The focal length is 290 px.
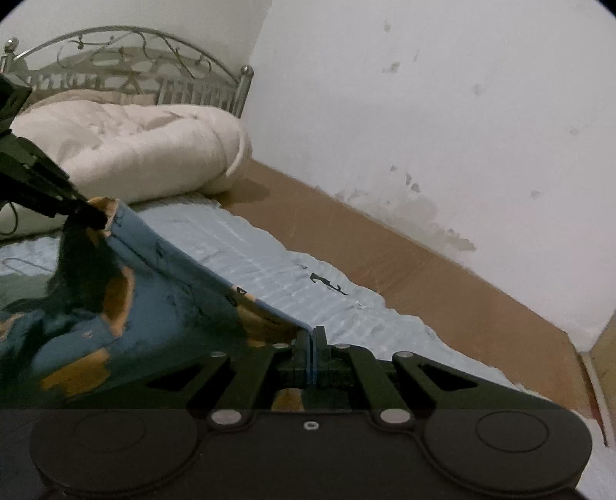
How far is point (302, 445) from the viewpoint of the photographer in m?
0.05

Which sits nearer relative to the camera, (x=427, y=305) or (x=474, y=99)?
(x=427, y=305)

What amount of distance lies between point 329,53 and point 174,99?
0.85m

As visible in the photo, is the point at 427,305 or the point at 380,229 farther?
the point at 380,229

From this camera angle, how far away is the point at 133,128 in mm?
755

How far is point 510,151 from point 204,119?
3.592 feet

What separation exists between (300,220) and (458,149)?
707 millimetres

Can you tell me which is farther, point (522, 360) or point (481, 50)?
point (481, 50)

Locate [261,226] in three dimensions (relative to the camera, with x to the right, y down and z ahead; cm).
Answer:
(-14.3, -10.7, 81.1)

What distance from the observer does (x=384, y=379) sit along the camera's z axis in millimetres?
73

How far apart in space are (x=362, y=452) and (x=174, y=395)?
46 millimetres

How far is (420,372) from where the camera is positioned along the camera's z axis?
0.247 ft

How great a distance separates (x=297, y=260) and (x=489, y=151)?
89.9 centimetres

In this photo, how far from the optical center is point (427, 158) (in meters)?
1.08

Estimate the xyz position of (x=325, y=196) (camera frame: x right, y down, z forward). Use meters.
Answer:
(0.063, -0.312, 1.310)

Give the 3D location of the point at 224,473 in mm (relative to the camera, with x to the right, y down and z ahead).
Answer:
(-15, 36, 38)

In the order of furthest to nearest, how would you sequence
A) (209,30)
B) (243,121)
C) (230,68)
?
(243,121) → (230,68) → (209,30)

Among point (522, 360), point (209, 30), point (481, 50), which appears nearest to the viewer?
point (522, 360)

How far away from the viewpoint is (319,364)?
97 mm

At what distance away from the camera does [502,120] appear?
844mm

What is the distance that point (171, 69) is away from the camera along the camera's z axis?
3.709 ft

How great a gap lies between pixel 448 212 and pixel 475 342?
2.123ft

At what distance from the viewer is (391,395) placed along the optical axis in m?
0.06
